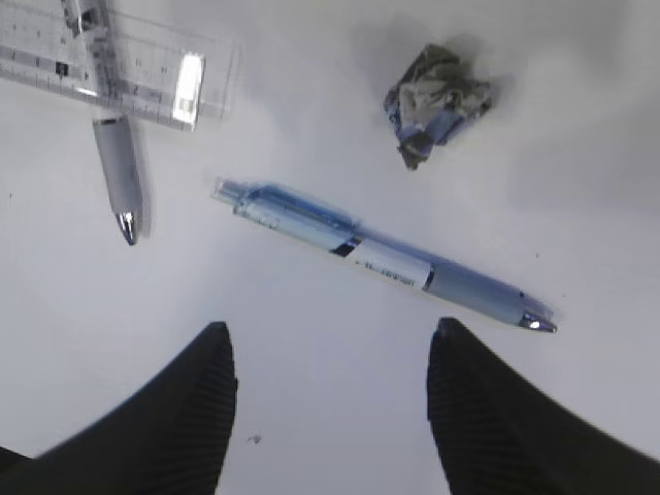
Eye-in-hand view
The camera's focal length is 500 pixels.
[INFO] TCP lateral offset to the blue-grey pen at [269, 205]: left: 2.2 centimetres
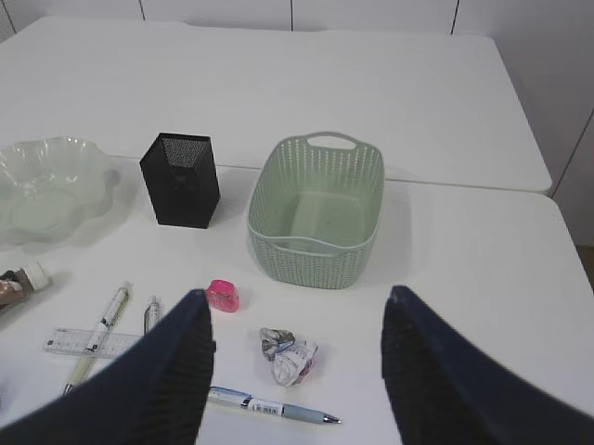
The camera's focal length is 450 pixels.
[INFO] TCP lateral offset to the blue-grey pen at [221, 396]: left: 6.8 centimetres
